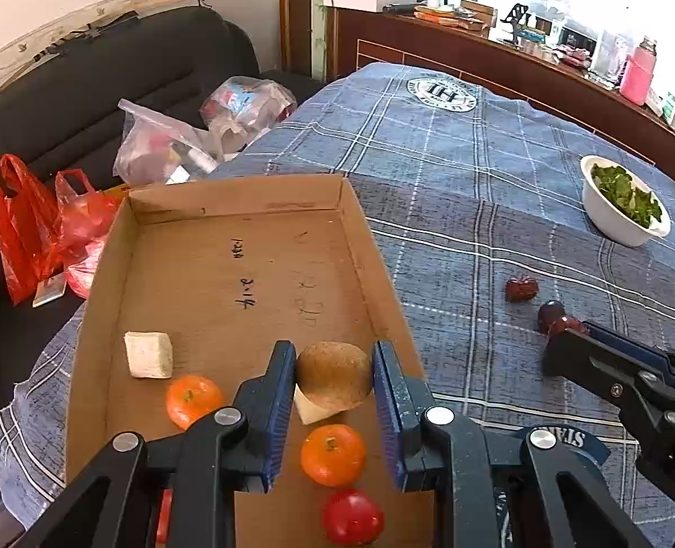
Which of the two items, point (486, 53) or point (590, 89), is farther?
point (486, 53)

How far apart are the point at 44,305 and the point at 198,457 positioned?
0.850 meters

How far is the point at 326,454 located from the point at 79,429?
14.6 cm

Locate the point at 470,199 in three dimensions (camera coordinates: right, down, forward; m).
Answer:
(0.134, -0.074, 0.322)

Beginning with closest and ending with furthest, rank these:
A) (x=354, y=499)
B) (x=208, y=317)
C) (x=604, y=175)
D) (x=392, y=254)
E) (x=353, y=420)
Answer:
(x=354, y=499)
(x=353, y=420)
(x=208, y=317)
(x=392, y=254)
(x=604, y=175)

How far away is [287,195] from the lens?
0.994 feet

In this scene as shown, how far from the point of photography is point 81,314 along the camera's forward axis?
238 mm

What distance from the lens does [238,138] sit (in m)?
0.832

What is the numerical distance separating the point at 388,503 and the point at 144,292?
9.05 inches

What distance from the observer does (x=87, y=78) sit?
664 millimetres

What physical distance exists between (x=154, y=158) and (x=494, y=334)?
803 millimetres

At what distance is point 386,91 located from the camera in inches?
19.98

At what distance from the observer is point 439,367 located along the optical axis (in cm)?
22.9

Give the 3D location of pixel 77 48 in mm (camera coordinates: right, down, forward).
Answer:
(-782, -669, 640)

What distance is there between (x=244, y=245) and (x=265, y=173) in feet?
0.348

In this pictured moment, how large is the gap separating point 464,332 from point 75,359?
0.270 meters

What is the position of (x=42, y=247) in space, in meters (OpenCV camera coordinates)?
(-0.757, -0.060, 0.643)

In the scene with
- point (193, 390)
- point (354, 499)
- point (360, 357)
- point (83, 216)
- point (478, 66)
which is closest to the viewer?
point (360, 357)

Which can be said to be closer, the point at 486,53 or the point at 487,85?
the point at 486,53

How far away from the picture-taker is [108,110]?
741 millimetres

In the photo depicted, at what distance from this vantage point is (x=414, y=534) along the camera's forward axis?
0.154m

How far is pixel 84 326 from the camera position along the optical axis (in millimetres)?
180

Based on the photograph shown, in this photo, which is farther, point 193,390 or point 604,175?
point 604,175
